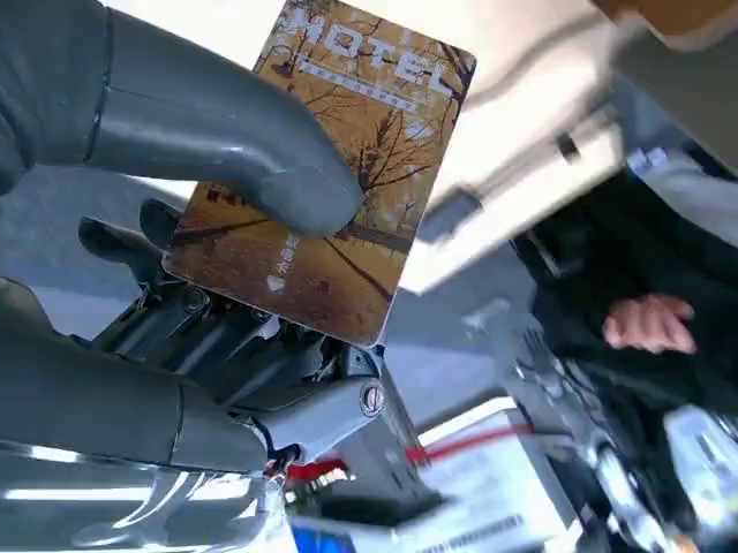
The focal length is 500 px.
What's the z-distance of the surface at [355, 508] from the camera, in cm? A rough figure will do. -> 134 cm or so.
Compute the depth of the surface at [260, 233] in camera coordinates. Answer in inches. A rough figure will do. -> Somewhere near 5 in.
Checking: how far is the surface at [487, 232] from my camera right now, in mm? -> It's roughly 616 mm from the lens.
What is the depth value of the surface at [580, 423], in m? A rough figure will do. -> I'd estimate 1.90 m.
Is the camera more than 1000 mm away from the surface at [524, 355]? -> yes
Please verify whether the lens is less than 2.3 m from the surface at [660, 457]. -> yes
